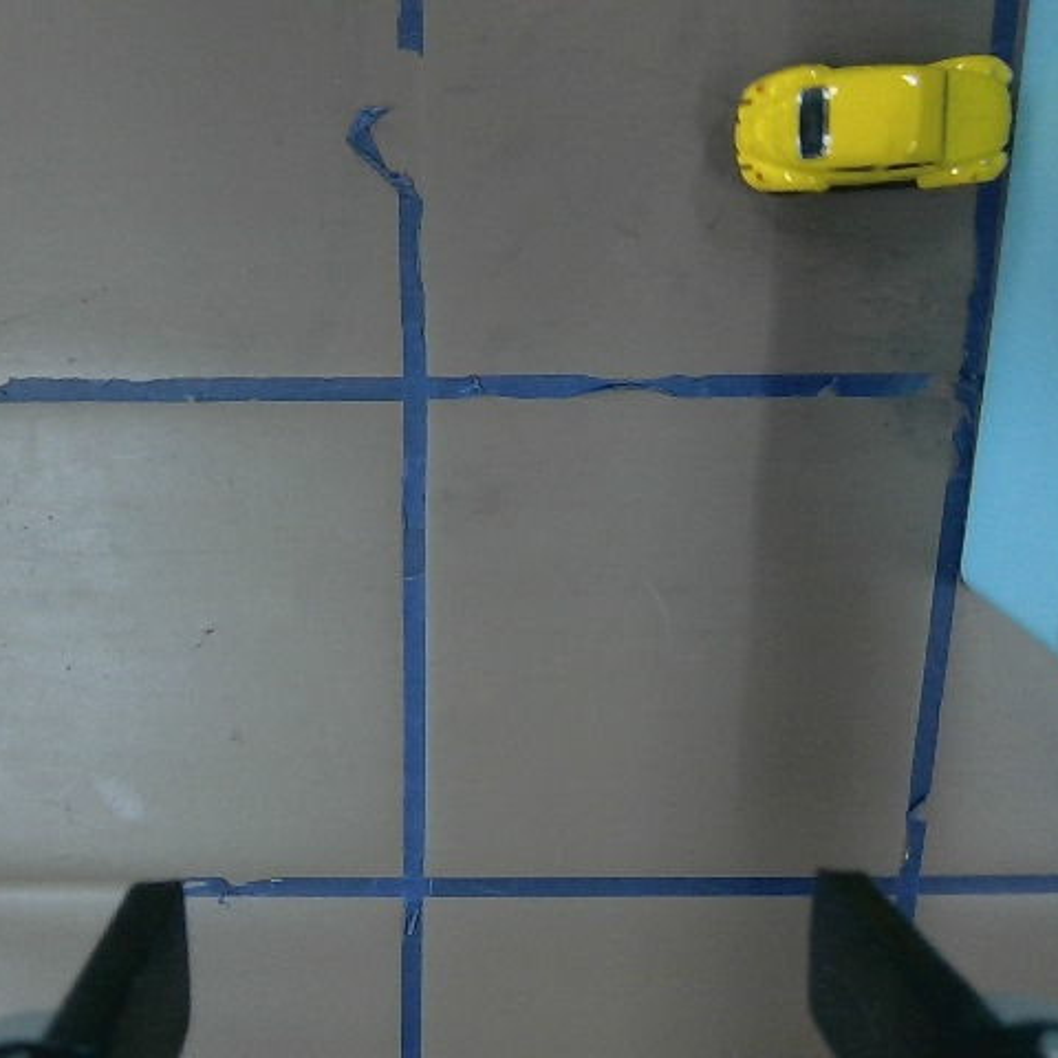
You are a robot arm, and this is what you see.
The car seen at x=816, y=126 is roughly 0.043 meters across.
